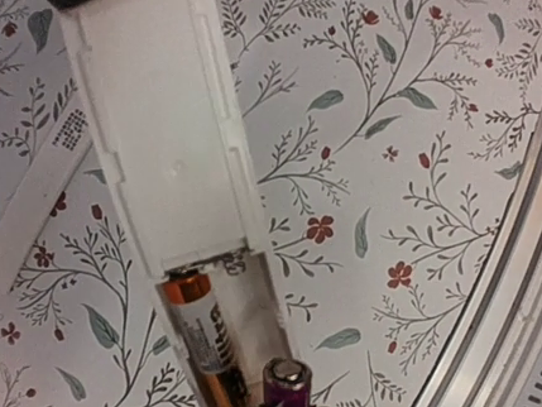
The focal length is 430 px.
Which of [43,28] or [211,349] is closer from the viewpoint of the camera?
[211,349]

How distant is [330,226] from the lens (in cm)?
27.0

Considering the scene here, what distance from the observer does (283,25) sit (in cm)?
27.3

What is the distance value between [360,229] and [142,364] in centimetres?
16.4

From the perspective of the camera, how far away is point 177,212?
8.4 cm

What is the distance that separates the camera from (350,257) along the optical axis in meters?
0.271

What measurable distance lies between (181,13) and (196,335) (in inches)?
2.67

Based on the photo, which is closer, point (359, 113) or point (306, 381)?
point (306, 381)

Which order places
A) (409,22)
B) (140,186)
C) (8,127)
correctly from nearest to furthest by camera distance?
(140,186)
(8,127)
(409,22)

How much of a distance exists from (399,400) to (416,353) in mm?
36

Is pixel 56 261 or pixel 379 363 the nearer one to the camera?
pixel 56 261

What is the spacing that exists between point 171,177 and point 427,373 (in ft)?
0.863

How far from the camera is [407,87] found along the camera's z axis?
0.283 m

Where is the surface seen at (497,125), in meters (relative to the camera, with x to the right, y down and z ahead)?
(0.170, -0.059, 0.291)

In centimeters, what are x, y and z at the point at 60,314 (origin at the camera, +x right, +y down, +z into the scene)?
(-13.4, 6.9, 24.5)

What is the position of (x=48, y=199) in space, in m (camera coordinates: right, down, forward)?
(-0.139, -0.003, 0.246)

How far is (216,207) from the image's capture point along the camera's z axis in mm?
86

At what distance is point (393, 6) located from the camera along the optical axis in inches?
11.23

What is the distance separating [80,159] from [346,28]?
0.647 ft

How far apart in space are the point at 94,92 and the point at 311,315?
221 millimetres

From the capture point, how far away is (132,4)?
2.72 inches

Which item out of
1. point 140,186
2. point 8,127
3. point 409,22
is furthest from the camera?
point 409,22

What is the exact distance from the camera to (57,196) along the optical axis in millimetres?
247
